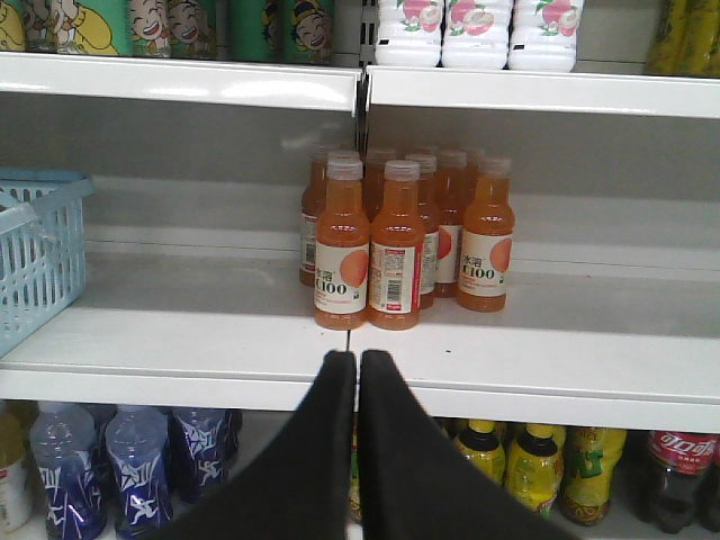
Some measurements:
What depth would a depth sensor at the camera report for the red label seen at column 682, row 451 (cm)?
Approximately 73.0 centimeters.

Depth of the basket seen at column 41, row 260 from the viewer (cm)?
Approximately 61.0 centimeters.

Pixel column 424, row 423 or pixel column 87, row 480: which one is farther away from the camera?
Pixel column 87, row 480.

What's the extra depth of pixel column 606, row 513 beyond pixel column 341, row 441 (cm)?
Approximately 69.9 centimeters.

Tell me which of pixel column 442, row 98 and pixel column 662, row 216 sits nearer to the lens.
Pixel column 442, row 98.

